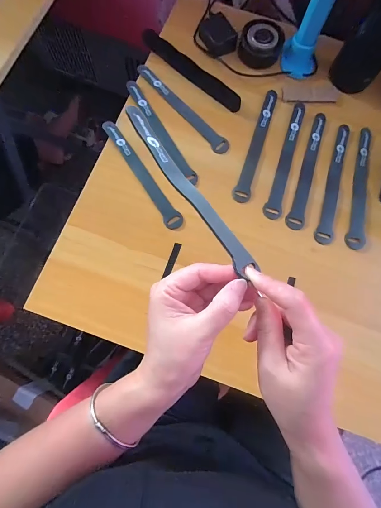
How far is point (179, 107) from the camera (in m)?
0.43
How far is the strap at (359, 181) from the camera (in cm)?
40.3
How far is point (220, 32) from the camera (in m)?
0.47
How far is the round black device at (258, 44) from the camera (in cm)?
46.4
